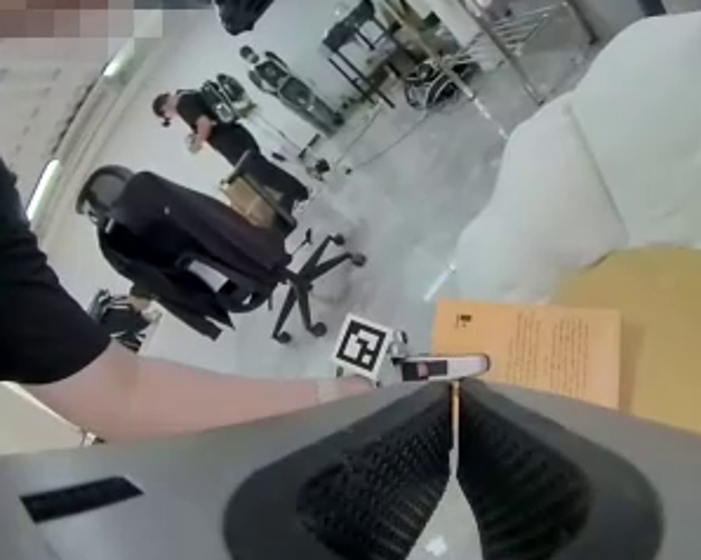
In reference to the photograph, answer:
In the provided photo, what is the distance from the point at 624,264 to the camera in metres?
0.448

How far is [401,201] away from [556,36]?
125.8cm

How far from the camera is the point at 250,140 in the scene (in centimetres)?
315.5

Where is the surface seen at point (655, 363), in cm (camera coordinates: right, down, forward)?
(38.8, 13.5, 36.4)

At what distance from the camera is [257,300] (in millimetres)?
1734

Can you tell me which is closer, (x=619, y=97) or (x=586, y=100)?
(x=619, y=97)

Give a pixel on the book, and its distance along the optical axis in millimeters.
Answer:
[546, 354], 413 millimeters

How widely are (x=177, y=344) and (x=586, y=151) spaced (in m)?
2.645

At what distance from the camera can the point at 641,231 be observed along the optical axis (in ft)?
1.417

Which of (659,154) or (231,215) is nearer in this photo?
(659,154)

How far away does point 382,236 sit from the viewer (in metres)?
1.859

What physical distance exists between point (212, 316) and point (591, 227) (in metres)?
1.705

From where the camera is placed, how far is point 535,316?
0.425 metres

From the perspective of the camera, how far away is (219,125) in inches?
116.65

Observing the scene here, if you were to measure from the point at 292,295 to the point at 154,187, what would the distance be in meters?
0.939

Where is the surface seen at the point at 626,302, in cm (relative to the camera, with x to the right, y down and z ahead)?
(39.7, 5.2, 42.5)

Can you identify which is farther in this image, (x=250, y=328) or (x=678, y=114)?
(x=250, y=328)

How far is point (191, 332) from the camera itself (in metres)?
2.595
